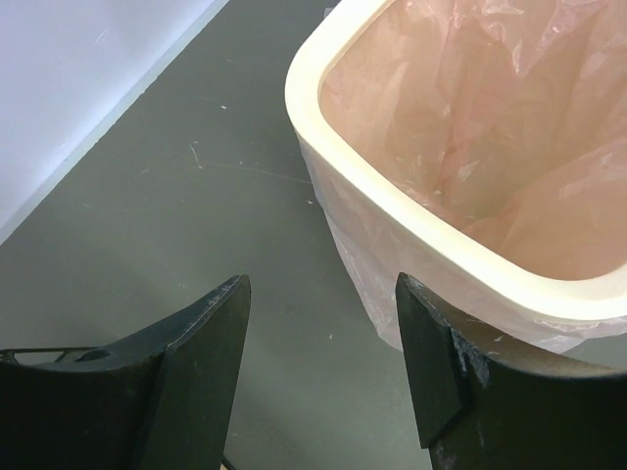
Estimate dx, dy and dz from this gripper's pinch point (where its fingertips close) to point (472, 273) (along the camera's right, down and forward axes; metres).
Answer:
(0.063, -0.003, 0.009)

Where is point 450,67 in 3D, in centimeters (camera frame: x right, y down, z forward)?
(10.4, -13.3, 29.9)

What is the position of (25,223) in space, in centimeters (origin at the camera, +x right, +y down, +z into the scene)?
(-39.3, -1.6, 50.8)

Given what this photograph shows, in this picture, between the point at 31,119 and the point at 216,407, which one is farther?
the point at 31,119

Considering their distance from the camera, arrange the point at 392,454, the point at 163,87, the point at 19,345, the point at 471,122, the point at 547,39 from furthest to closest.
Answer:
the point at 163,87 → the point at 19,345 → the point at 392,454 → the point at 471,122 → the point at 547,39

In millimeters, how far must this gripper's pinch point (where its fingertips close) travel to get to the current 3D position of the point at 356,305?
289

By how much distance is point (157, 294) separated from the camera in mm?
459

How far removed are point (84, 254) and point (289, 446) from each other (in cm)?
34.5

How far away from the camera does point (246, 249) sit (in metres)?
0.462

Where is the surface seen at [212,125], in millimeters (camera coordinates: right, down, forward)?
(-143, -148, 515)

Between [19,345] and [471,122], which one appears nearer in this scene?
[471,122]

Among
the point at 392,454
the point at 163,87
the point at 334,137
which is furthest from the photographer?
the point at 163,87

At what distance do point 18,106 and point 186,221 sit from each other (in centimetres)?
24.0

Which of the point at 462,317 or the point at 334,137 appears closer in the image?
the point at 462,317

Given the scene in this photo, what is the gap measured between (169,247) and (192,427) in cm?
41.7

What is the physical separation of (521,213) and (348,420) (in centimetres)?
26.5

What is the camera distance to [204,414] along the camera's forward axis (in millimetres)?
96

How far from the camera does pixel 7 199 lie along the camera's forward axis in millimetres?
509

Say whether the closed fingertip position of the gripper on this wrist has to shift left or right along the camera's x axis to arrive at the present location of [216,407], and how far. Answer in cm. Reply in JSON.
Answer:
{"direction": "left", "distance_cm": 3.0}

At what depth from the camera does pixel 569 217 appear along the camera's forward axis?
0.239 m

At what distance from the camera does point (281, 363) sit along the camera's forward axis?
421mm

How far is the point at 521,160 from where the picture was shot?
0.341 metres

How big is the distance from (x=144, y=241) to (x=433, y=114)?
0.370 m

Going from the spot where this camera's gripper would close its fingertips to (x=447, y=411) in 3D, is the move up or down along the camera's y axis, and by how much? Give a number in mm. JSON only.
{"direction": "down", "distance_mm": 22}

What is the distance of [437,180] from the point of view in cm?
42.0

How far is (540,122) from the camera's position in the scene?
307 mm

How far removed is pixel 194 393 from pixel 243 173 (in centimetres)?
42.2
